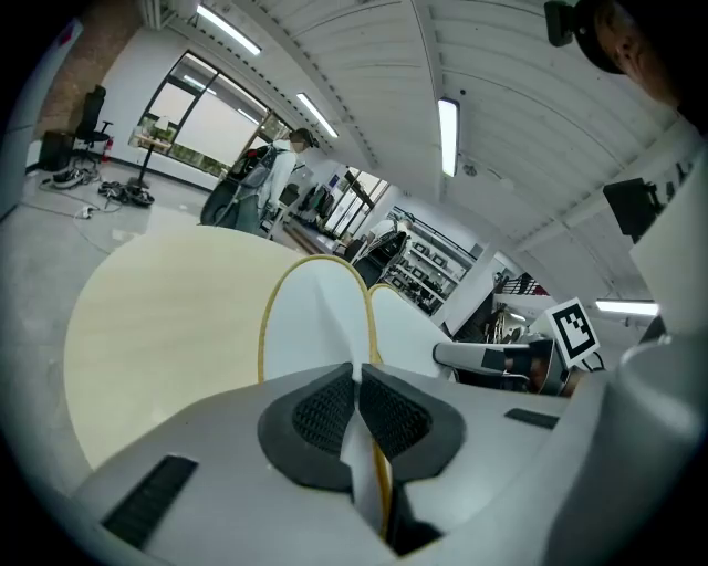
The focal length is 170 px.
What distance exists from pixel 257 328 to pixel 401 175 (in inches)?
175.53

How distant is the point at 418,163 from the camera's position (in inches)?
106.34

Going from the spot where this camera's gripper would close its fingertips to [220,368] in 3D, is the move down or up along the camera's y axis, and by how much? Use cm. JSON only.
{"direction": "down", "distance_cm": 7.2}

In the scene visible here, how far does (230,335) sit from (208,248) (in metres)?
0.320

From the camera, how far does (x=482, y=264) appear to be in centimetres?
281.2

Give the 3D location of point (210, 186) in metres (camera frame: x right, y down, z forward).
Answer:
(-3.359, -2.219, 2.826)

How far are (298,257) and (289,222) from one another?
4.831 meters

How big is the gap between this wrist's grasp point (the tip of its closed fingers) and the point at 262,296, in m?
0.377

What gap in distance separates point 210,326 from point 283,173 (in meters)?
1.527

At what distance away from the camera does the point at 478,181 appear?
6.925ft

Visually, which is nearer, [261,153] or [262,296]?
[262,296]

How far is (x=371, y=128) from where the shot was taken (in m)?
2.513

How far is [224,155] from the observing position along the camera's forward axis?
2.712 meters

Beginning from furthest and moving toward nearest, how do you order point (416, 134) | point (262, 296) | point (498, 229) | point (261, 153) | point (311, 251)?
point (311, 251), point (498, 229), point (416, 134), point (261, 153), point (262, 296)

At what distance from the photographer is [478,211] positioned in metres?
2.810

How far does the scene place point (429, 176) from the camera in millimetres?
2884

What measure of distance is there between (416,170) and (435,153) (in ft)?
2.978

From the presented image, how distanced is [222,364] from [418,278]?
3.246 m

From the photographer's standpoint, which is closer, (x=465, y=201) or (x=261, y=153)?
(x=261, y=153)

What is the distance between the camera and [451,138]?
1.352m

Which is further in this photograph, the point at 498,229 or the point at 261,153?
the point at 498,229

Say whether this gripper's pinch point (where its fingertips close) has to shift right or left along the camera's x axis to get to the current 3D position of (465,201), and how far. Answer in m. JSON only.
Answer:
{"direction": "right", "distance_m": 2.207}

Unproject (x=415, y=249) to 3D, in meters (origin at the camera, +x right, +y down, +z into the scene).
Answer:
(1.166, -0.642, 3.152)

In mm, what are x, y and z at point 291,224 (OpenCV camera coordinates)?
(-1970, -1745, 4785)

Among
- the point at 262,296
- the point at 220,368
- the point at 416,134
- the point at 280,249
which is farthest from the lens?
the point at 416,134

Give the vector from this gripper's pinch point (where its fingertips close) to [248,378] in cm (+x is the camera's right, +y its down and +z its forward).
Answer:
(-16.9, 9.2, 9.4)

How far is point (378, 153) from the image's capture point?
323.0cm
